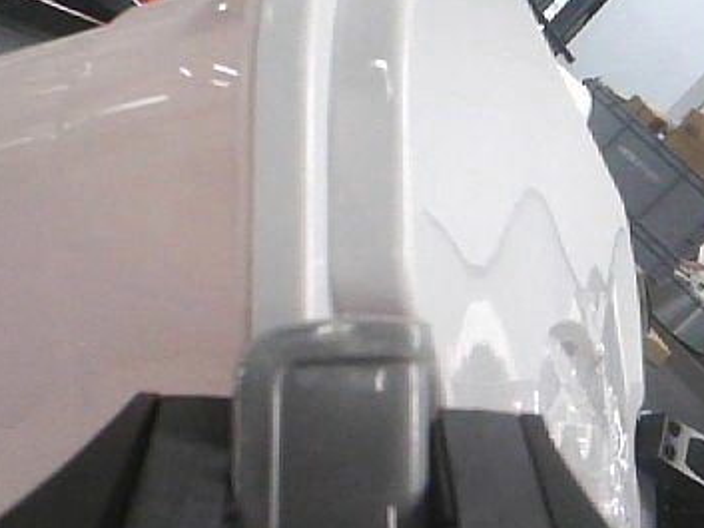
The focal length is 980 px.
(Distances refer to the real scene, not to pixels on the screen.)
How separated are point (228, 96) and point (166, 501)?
0.070 meters

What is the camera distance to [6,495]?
14.9 centimetres

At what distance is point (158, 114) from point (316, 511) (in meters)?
0.074

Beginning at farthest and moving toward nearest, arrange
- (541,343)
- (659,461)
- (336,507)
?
(659,461) → (541,343) → (336,507)

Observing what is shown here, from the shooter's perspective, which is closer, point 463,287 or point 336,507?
point 336,507

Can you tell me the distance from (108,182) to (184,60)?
22mm

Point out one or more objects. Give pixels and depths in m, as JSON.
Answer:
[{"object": "white bin", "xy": [0, 271], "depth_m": 0.150}, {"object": "grey latch", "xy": [330, 401], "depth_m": 0.097}]

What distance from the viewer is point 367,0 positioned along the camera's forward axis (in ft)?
0.419

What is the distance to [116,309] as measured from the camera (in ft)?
0.479

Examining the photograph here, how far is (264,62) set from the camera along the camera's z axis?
0.391 feet

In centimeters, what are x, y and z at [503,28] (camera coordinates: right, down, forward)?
(2.7, -4.2, 17.6)

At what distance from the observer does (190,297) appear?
14.4 cm

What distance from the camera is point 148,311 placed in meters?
0.146

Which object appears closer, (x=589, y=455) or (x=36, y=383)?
(x=36, y=383)

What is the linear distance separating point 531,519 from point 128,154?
85 millimetres

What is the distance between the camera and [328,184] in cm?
11.3

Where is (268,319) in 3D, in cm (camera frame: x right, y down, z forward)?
(-0.9, 0.6, 10.5)

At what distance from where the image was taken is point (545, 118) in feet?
0.657
